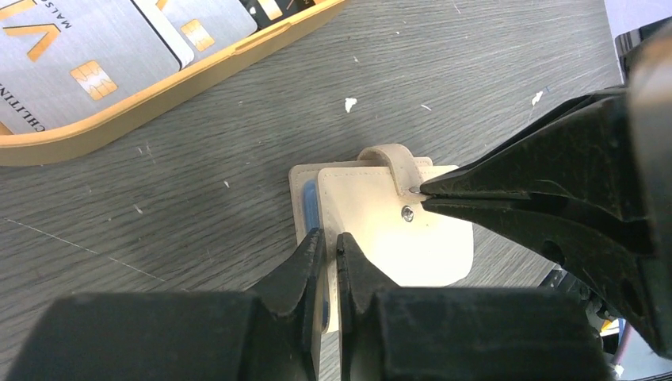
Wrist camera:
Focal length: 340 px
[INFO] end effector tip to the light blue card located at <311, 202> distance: 1.7 cm.
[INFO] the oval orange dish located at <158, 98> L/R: Left.
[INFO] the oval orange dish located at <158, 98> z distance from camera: 10.1 cm.
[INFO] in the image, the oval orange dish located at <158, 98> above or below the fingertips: Above.
